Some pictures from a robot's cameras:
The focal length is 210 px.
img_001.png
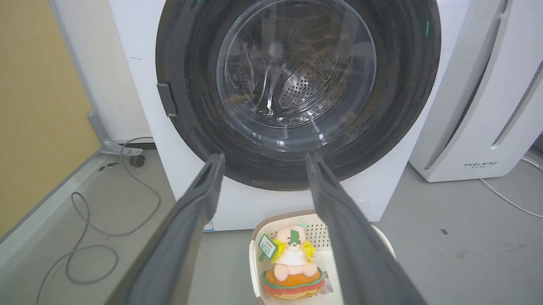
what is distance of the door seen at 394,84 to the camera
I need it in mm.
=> 370 mm
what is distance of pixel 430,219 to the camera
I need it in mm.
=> 687 mm
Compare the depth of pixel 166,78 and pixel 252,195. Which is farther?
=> pixel 252,195
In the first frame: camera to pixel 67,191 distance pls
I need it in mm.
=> 813 mm
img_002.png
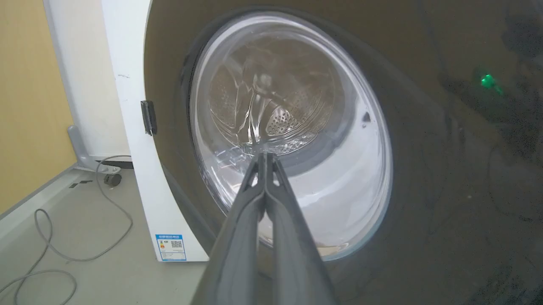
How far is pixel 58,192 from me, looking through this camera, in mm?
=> 845 mm
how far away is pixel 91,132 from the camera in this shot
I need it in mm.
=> 925 mm
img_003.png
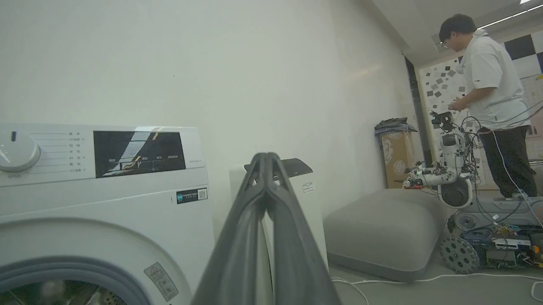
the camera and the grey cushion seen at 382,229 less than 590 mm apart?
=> no
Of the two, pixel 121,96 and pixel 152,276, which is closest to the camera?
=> pixel 152,276
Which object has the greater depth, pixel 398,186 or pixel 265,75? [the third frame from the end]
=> pixel 398,186
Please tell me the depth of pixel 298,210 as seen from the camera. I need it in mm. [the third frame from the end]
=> 590 mm
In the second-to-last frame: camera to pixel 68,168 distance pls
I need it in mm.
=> 868 mm
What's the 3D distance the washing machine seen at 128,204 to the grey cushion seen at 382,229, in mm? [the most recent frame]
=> 1114 mm
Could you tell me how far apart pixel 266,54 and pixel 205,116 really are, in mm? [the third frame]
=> 641 mm
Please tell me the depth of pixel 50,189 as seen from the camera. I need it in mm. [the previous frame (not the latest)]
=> 804 mm
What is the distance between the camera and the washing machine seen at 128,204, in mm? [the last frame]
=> 351 mm
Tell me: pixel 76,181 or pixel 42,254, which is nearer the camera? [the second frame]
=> pixel 42,254
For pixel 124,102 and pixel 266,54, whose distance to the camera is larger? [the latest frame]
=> pixel 266,54
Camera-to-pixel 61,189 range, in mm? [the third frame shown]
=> 303 mm
